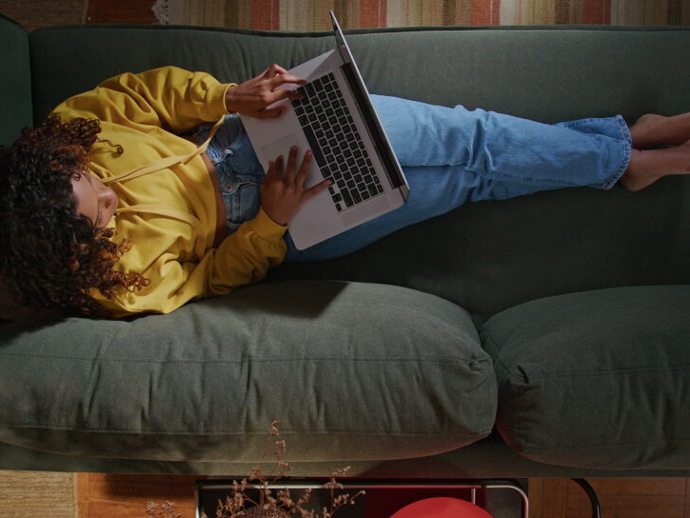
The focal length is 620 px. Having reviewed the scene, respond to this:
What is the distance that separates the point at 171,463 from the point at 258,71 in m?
0.89

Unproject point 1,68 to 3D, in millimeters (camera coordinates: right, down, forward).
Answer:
(-749, -416, 1361)

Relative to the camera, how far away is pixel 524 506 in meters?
1.26

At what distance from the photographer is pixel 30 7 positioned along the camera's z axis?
1900mm

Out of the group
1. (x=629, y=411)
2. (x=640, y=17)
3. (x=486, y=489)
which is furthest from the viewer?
(x=640, y=17)

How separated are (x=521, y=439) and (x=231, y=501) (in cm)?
52

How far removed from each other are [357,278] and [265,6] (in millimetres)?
948

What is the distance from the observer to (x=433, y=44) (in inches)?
56.8

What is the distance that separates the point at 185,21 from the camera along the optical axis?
73.6 inches

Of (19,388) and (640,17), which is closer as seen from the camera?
(19,388)

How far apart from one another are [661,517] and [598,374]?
33.6 inches

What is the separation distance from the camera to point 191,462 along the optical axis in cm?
125

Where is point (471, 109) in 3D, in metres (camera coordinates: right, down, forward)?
(0.30, -0.35, 1.44)

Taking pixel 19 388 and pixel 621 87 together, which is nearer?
pixel 19 388

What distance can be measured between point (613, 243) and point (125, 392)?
1.08 metres

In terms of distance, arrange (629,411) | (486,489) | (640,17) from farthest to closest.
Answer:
(640,17) > (486,489) > (629,411)

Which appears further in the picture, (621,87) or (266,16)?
(266,16)

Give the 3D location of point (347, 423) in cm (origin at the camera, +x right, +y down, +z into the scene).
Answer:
(1, 29, 109)

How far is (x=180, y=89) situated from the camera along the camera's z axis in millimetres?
1320

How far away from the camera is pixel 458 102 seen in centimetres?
144

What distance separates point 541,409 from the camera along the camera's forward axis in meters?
1.08

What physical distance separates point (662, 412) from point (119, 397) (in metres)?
0.96

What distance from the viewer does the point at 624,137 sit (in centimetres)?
134
